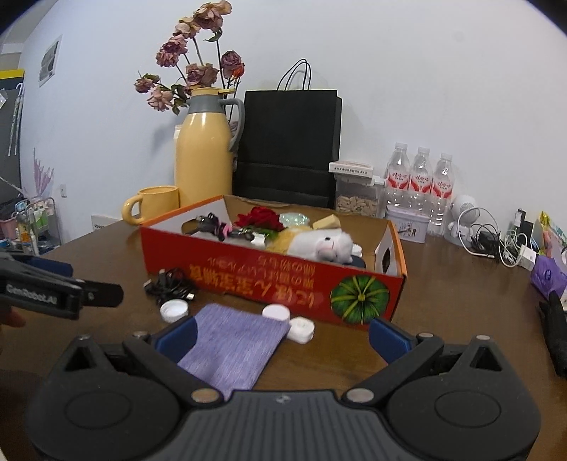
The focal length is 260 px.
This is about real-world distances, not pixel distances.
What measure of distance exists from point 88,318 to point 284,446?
0.299 m

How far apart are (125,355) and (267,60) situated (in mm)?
833

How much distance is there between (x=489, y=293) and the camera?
13.77 inches

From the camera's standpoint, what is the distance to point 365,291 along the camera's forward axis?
246 millimetres

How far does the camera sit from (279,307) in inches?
11.02

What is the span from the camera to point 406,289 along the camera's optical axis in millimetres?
359

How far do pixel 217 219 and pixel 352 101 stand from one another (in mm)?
532

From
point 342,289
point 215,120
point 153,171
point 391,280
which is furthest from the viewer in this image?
point 153,171

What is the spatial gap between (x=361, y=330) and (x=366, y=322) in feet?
0.040

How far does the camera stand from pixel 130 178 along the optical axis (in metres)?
0.958

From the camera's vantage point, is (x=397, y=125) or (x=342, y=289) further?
(x=397, y=125)

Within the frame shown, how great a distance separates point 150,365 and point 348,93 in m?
0.751

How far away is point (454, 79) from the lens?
48.1 cm

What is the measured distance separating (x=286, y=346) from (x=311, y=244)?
132 mm

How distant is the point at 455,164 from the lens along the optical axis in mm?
575

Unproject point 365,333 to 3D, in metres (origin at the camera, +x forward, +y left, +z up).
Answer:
(0.262, -0.086, -0.082)

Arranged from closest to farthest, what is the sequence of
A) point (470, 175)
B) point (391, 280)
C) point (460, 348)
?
point (460, 348) → point (391, 280) → point (470, 175)

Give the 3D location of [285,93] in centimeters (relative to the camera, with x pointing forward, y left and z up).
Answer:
(56.9, -0.4, 40.4)

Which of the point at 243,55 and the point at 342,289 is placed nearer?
the point at 342,289

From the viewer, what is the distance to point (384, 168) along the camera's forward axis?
653 millimetres

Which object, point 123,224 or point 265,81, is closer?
point 123,224

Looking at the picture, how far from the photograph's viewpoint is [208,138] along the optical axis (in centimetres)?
52.5

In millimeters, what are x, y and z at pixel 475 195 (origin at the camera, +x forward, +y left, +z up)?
(581, -537, 167)
